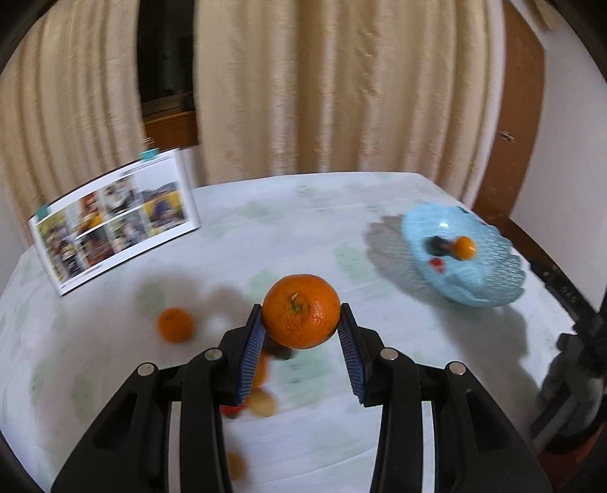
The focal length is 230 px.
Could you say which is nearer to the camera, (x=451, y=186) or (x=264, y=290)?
(x=264, y=290)

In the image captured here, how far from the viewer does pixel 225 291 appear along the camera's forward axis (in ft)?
0.894

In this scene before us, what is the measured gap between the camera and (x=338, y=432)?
0.154 metres

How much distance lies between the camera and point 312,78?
1.696 feet

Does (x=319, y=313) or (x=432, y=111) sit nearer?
(x=319, y=313)

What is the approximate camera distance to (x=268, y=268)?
30.6 centimetres

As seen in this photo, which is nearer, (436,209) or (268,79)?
(436,209)

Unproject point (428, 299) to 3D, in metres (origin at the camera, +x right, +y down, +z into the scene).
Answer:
(0.165, 0.063, 0.267)

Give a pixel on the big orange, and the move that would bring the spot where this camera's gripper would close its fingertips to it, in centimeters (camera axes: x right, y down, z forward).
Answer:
(301, 311), offset (0.0, -0.8, -3.0)

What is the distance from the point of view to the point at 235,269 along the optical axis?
0.302m

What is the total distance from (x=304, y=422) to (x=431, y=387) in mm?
149

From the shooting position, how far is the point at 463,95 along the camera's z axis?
625mm

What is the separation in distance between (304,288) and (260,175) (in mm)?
620

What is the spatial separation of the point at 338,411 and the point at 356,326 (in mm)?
133

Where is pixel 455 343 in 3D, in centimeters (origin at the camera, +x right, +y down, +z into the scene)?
(18.0, 10.9, 21.4)

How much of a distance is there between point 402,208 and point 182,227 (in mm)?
418

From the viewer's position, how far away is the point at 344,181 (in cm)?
50.2

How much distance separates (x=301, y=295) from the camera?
10.4 centimetres
